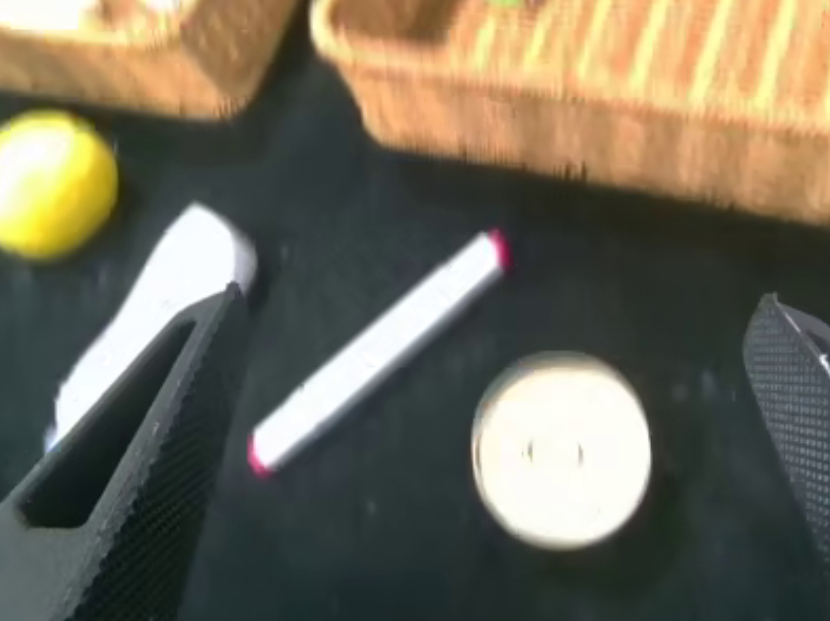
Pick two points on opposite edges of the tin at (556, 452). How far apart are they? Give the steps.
Physical size ≈ 6.7 cm
Edge pixels: (472, 452), (651, 452)
Size in the image = 651 − 472 = 179 px
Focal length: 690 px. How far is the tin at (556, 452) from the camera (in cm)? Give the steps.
Distance from the camera = focal length × physical size / size in the image = 690 × 6.7 / 179 = 25.8 cm
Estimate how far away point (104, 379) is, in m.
0.33
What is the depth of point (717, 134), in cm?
26.1
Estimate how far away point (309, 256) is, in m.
0.36
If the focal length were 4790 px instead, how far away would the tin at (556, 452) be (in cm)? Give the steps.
Distance from the camera = focal length × physical size / size in the image = 4790 × 6.7 / 179 = 179.3 cm
